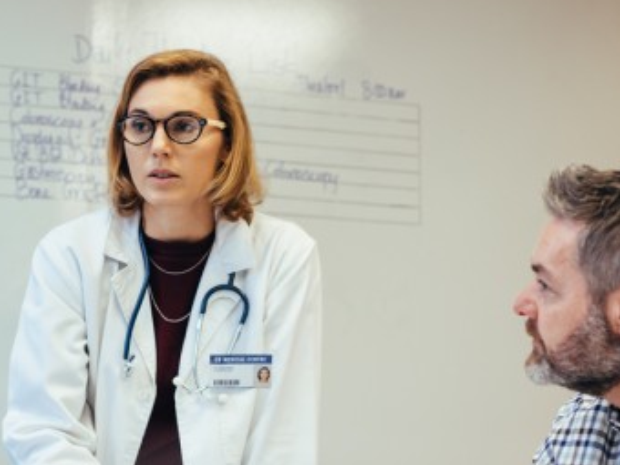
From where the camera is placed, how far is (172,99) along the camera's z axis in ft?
6.92

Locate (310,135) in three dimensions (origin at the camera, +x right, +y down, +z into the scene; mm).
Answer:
(2, -225, 3244)

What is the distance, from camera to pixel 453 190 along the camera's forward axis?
11.0ft

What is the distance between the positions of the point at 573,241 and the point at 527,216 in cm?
179

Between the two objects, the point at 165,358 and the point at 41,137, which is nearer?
the point at 165,358

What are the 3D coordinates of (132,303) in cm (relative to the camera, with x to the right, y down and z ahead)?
(-27, 11, 207)

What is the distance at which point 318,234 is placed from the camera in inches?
126

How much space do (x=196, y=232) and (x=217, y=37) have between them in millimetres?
1164

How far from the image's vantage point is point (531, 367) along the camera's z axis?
163 cm

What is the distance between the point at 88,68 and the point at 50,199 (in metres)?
0.31

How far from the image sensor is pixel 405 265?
3.28m

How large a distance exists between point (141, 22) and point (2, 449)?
3.29 feet

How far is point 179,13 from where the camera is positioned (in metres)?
3.20

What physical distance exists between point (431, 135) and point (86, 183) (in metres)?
0.86

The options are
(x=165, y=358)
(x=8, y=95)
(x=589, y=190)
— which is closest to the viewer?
(x=589, y=190)

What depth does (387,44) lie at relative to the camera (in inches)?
133

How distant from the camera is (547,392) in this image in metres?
3.38

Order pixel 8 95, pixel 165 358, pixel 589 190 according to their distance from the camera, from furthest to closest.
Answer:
pixel 8 95 → pixel 165 358 → pixel 589 190

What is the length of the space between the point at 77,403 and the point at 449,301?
4.92 feet

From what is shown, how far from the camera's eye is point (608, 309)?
5.31 ft

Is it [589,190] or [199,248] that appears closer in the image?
[589,190]

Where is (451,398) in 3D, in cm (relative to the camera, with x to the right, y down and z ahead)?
(34, 39, 328)

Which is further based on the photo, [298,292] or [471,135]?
[471,135]
